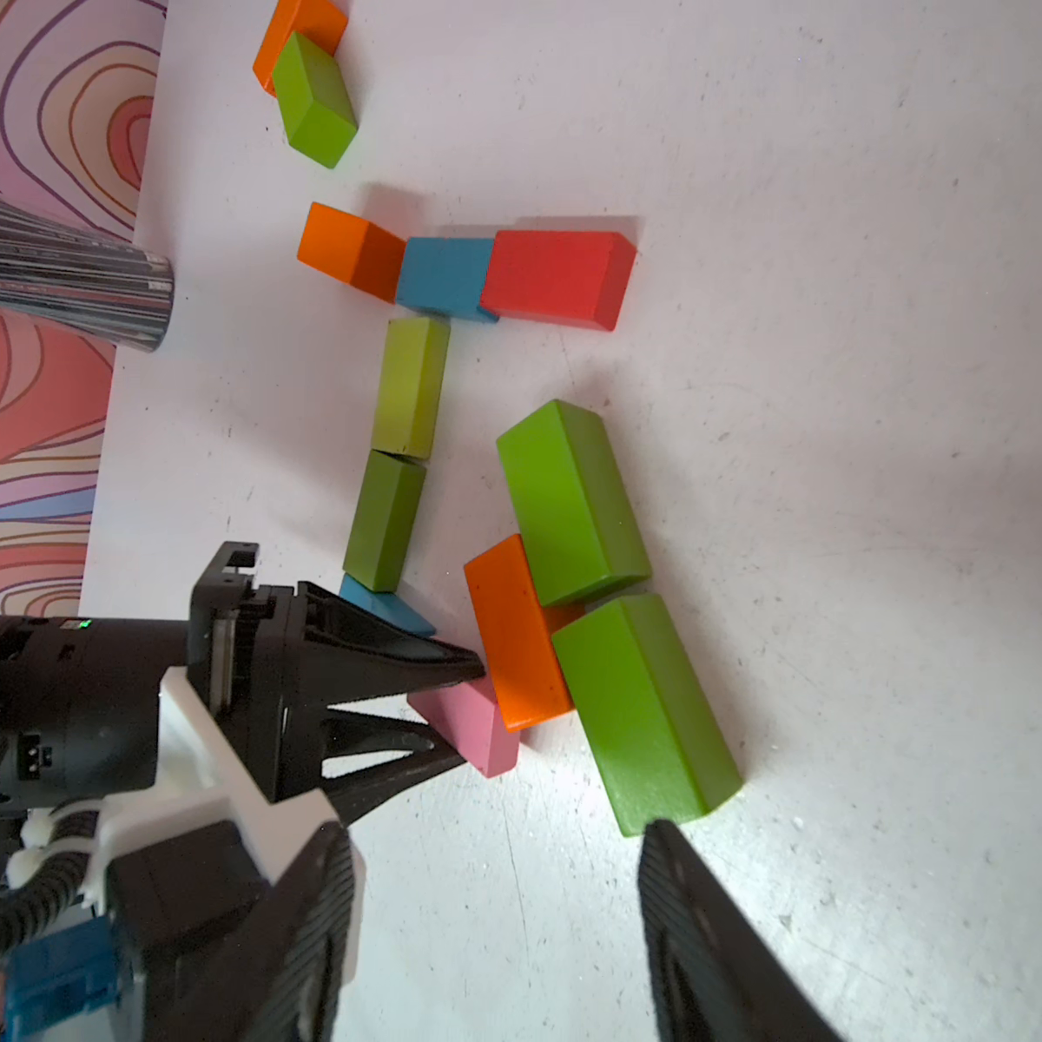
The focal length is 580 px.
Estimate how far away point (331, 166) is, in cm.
35.6
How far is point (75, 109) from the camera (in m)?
0.590
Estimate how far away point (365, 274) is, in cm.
28.7
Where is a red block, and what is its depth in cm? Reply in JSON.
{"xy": [555, 273], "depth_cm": 22.1}
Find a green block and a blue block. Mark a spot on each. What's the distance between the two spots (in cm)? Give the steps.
Green block: at (577, 526), depth ≈ 19.0 cm
Blue block: at (445, 266), depth ≈ 26.2 cm
Gap across the image ≈ 11.9 cm
Depth gap = 26.2 − 19.0 = 7.2 cm
Total distance = √(gap across the image² + depth gap²) = √(11.9² + 7.2²) = 13.9 cm
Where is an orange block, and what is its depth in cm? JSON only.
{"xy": [514, 623], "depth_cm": 20.7}
